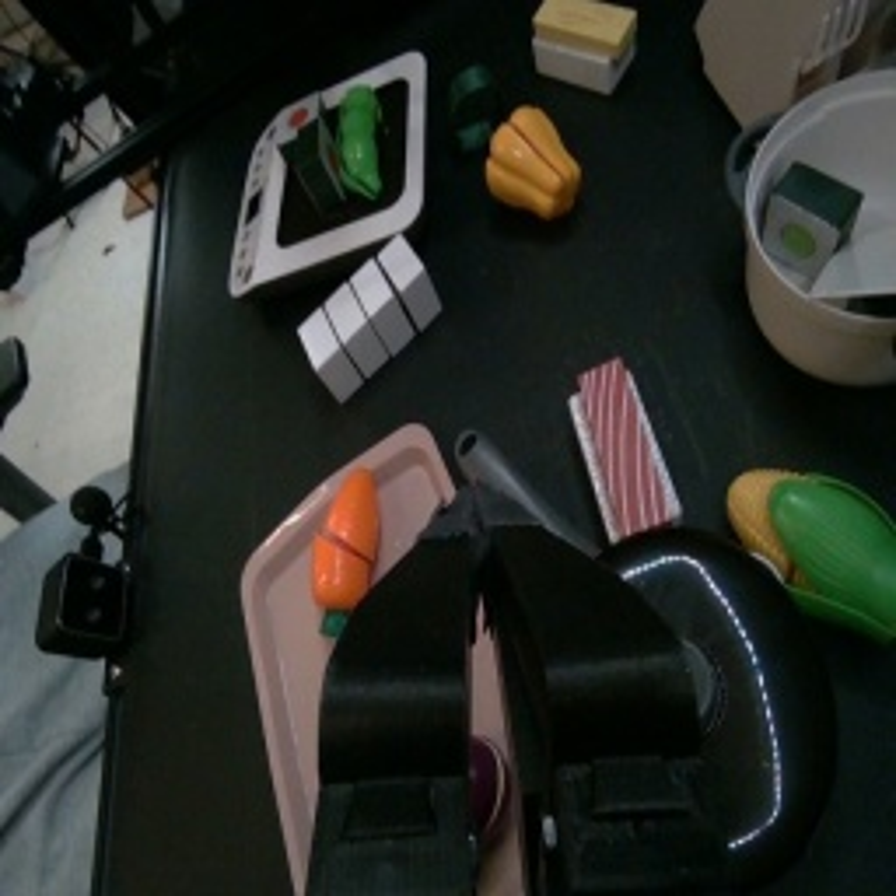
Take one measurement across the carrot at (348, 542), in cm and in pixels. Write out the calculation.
Real size ≈ 4.0 cm
Edge pixels: (313, 542), (379, 542)
Apparent size = 379 - 313 = 66 px
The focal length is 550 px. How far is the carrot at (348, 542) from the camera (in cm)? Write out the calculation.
Depth = focal length · real size / apparent size = 550 · 4.0 / 66 = 33.3 cm
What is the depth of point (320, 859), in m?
0.065
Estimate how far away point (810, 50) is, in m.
0.297
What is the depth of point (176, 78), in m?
0.659
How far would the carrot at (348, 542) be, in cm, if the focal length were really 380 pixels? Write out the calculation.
Depth = focal length · real size / apparent size = 380 · 4.0 / 66 = 23.0 cm
